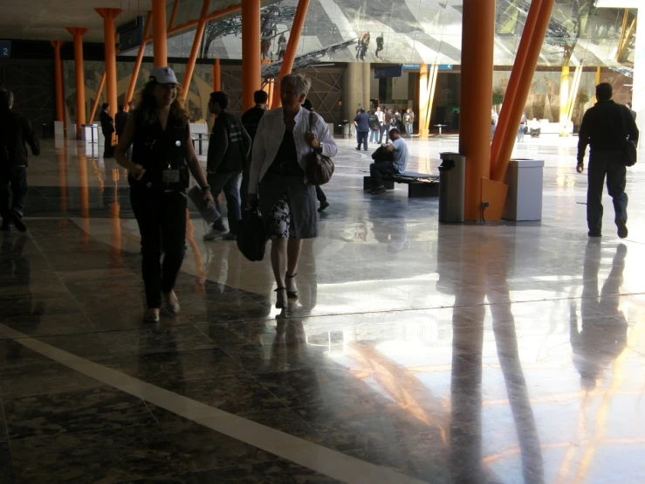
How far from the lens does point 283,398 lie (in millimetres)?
4145

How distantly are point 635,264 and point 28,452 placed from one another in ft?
20.5

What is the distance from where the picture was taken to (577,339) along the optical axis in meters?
5.30

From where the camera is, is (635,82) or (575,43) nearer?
(635,82)

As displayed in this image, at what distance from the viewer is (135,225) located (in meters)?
10.4

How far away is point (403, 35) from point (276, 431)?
3571cm

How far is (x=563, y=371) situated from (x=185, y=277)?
3648 mm

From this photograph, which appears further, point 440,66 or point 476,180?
point 440,66

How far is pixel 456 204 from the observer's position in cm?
1085

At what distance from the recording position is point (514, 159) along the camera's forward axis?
1133 cm

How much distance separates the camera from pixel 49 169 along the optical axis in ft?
65.1

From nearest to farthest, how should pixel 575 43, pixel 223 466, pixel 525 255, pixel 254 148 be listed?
pixel 223 466
pixel 254 148
pixel 525 255
pixel 575 43

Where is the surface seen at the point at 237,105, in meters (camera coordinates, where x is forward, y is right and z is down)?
(47.69, -4.90, -7.91)

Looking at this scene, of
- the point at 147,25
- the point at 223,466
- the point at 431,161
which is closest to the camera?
the point at 223,466

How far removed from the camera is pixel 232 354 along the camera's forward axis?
4906mm

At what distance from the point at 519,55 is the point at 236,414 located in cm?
884

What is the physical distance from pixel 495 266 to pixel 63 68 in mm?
39940

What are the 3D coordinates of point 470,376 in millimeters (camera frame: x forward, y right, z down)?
(4547, 815, 740)

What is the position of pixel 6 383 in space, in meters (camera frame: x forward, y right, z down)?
(4.34, -1.67, 0.75)

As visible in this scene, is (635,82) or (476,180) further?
(635,82)

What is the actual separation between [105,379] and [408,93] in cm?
5409

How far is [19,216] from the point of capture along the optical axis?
392 inches

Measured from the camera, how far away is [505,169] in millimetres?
11125
